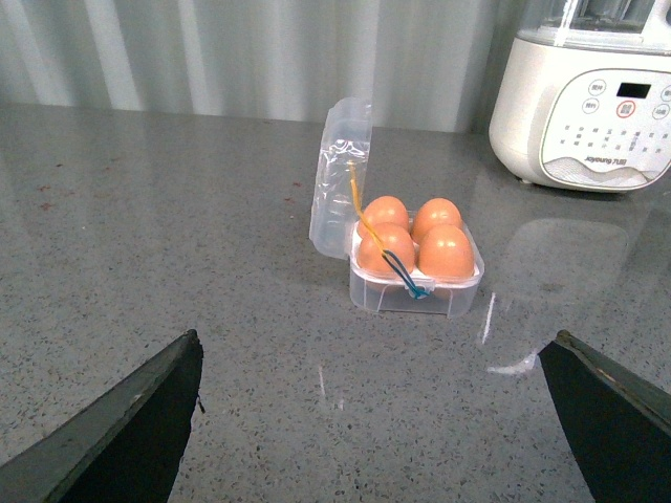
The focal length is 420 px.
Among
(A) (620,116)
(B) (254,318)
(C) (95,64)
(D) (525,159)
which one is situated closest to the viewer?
(B) (254,318)

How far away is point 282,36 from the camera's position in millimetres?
697

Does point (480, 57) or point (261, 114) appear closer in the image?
point (480, 57)

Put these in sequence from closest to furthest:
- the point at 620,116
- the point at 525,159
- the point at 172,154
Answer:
the point at 620,116, the point at 525,159, the point at 172,154

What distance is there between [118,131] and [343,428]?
25.05 inches

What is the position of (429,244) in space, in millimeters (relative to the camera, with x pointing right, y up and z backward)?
(69, 10, -306)

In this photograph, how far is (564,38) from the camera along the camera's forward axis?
18.66 inches

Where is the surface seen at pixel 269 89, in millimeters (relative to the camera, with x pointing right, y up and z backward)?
(-116, 301, -745)

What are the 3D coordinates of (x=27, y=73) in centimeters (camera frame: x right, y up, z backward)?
(-55.8, 33.5, -75.4)

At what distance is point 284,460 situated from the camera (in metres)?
0.215

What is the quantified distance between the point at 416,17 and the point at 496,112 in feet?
0.749

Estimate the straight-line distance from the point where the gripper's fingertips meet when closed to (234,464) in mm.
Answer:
151

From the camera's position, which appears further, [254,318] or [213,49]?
[213,49]

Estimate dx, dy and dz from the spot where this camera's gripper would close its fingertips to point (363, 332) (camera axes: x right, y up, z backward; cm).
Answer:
(1.1, -3.2, -19.8)

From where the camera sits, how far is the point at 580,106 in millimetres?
463

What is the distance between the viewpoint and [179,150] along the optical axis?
60.6 cm

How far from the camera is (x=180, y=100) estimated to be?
2.506ft

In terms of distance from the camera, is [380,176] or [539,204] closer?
[539,204]

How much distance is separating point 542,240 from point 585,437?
383 millimetres

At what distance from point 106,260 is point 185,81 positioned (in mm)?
506

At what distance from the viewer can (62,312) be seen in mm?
301

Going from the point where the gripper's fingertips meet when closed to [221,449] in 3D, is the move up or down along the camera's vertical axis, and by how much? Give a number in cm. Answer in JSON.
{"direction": "down", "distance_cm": 7.9}

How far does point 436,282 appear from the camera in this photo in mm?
299

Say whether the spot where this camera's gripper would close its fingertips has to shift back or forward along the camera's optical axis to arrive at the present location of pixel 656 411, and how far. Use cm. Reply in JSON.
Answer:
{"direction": "back", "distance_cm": 3.0}

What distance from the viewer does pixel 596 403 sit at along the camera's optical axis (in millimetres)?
83

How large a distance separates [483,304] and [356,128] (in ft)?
0.575

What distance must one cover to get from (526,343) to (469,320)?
4.3 centimetres
